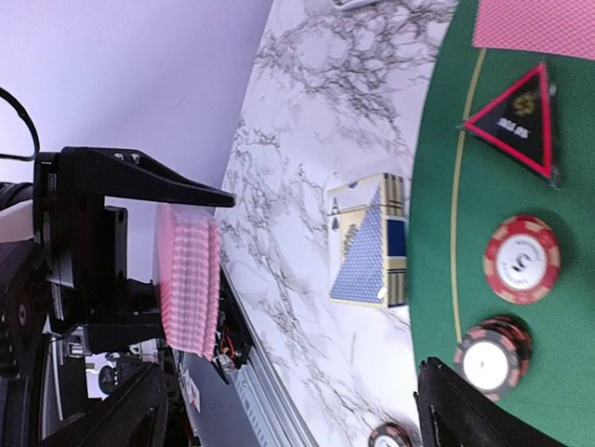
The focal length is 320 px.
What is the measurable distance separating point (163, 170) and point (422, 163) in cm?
16.4

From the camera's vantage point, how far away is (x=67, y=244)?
0.13 m

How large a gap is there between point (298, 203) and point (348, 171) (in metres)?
0.08

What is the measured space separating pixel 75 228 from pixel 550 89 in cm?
24.6

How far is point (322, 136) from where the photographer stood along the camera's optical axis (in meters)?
0.31

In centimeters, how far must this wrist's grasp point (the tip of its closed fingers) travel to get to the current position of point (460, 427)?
5.3

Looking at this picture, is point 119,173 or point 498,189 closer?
point 119,173

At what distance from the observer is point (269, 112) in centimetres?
42.5

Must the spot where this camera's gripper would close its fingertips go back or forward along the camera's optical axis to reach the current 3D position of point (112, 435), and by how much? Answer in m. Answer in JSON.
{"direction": "back", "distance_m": 0.036}

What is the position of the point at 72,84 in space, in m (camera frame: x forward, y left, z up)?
(0.419, 0.367, 0.229)

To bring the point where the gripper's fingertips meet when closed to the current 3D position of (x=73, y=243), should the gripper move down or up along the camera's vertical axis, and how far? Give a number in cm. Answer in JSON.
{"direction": "up", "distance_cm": 4.1}

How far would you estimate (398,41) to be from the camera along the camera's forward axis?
223 millimetres

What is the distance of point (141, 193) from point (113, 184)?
0.01m

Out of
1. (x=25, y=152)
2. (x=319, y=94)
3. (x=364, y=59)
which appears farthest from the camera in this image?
(x=25, y=152)

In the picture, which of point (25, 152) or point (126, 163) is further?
point (25, 152)

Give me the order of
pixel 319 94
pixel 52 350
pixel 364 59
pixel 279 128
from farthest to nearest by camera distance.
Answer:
pixel 52 350
pixel 279 128
pixel 319 94
pixel 364 59

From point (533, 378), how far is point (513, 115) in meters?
0.14

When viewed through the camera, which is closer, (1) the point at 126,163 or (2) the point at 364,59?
(1) the point at 126,163

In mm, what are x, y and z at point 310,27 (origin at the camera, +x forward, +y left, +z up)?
(344, -26, 237)

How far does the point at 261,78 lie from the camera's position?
18.24 inches

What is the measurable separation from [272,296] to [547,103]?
0.33 m

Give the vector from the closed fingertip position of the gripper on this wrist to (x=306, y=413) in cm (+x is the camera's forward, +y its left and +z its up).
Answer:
(19.8, -1.6, -14.7)

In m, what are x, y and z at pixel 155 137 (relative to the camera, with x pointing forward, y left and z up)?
(0.534, 0.244, 0.151)

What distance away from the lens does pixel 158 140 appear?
1.770 feet

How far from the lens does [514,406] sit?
0.12 m

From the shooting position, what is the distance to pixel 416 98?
0.21 meters

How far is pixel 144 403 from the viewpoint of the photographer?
0.08 metres
